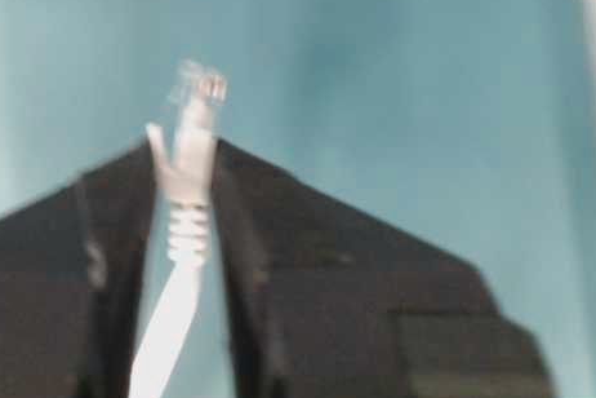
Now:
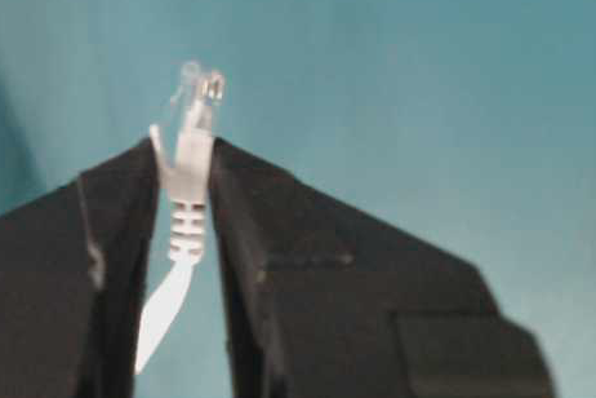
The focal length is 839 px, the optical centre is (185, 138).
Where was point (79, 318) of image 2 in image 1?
on the gripper
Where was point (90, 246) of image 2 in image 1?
on the gripper
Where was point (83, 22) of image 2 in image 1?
out of view
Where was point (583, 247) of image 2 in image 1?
out of view
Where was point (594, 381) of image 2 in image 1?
out of view
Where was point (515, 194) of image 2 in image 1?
out of view
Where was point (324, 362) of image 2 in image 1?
on the gripper
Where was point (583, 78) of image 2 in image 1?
out of view
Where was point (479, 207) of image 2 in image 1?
out of view
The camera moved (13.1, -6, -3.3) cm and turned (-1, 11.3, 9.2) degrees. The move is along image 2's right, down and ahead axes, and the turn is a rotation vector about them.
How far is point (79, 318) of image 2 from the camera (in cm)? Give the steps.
Match in image 1: it moves with the camera, so can't triangulate
Depth ~ 7.7 cm
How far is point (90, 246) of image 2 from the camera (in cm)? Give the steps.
Match in image 1: it moves with the camera, so can't triangulate
Depth ~ 9.2 cm
